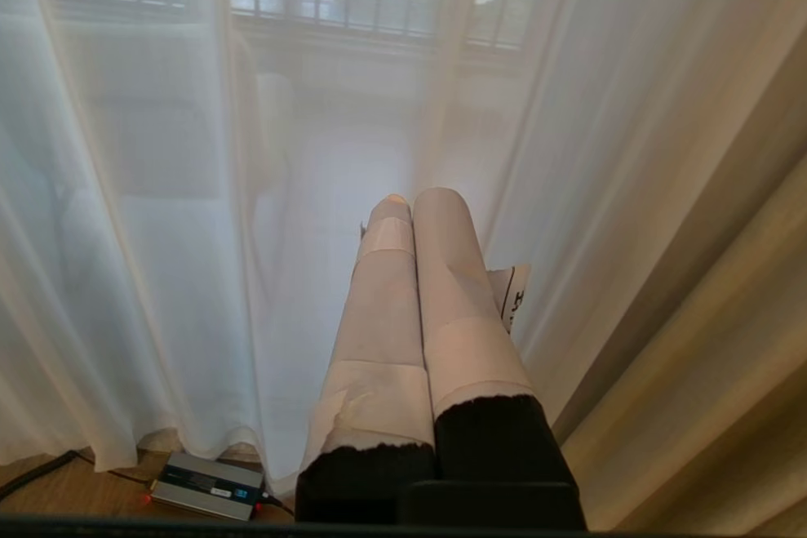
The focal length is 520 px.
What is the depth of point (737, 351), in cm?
51.6
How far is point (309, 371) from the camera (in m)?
0.881
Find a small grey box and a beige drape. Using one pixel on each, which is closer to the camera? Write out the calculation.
Small grey box: at (209, 485), depth: about 110.1 cm
Beige drape: at (784, 277), depth: about 47.2 cm
Depths: 47.2 < 110.1
Answer: beige drape
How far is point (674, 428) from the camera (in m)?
0.592
